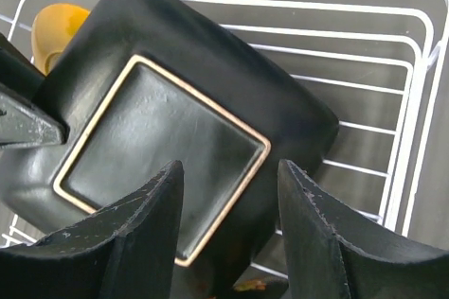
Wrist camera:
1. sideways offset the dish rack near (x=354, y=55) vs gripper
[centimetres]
9.7 centimetres right
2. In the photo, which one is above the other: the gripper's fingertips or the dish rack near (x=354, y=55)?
The dish rack near (x=354, y=55)
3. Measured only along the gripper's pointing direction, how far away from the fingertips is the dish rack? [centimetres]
Roughly 14.9 centimetres
